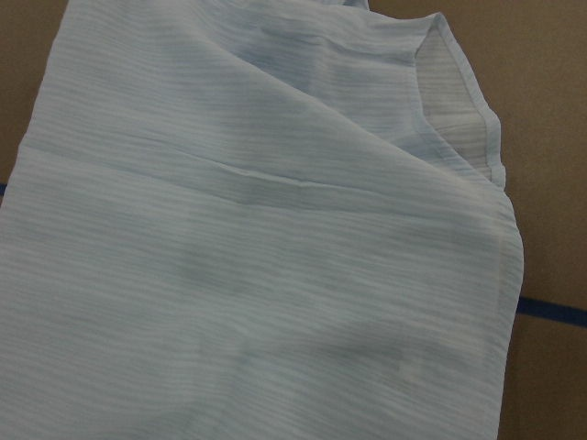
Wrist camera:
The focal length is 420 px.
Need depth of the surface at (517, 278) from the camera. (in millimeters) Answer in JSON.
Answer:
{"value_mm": 243}
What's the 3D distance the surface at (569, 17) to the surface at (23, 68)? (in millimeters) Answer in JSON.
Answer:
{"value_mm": 437}
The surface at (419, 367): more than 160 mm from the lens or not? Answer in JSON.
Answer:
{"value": true}
